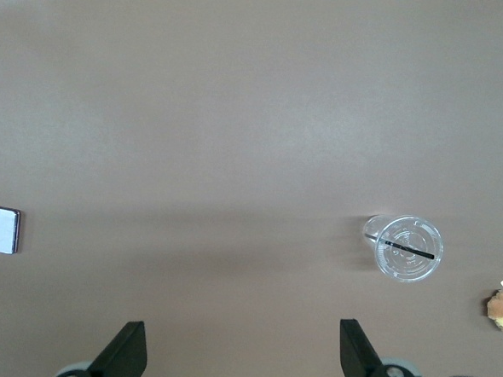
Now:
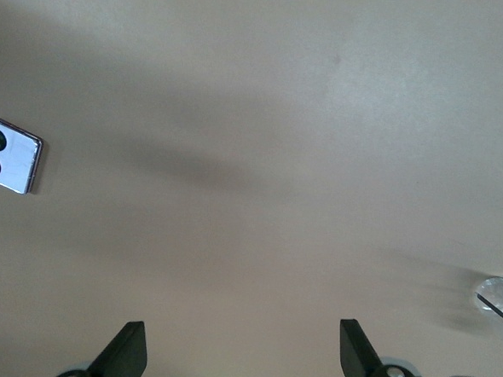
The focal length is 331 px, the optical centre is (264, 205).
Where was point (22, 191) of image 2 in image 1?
[10, 251]
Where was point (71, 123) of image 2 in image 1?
[37, 193]
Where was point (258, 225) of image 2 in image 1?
[183, 229]
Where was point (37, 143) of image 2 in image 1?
[16, 214]
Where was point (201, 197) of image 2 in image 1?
[137, 219]
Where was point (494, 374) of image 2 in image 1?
[415, 300]
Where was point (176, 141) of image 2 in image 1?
[109, 184]
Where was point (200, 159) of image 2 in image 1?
[129, 192]
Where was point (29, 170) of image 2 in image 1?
[13, 234]
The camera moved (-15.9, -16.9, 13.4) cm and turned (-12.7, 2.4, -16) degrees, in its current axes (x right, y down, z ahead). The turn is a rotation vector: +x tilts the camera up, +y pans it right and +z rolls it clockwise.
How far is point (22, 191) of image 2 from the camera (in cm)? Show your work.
Same point in image 1: (10, 251)
Lens distortion: small
With the camera's turn undone = (10, 251) rotated by (12.7, -2.4, 16) degrees = (-10, 101)
Disparity in y = 101 - 191 = -90 px
Pixels from centre = 101 - 205 = -104 px
Depth = (focal length * move down - pixels from centre * move ahead) / disparity = (331 * (-16.9) - (-104) * 13.4) / (-90) = (-5593.9 - (-1393.6)) / (-90) = -4200.3 / (-90) = 46.7 cm
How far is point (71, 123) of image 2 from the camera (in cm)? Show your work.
Same point in image 1: (37, 193)
Lens distortion: small
With the camera's turn undone = (37, 193) rotated by (12.7, -2.4, 16) degrees = (26, 46)
Disparity in y = 46 - 123 = -77 px
Pixels from centre = 46 - 205 = -159 px
Depth = (focal length * move down - pixels from centre * move ahead) / disparity = (331 * (-16.9) - (-159) * 13.4) / (-77) = (-5593.9 - (-2130.6)) / (-77) = -3463.3 / (-77) = 45.0 cm
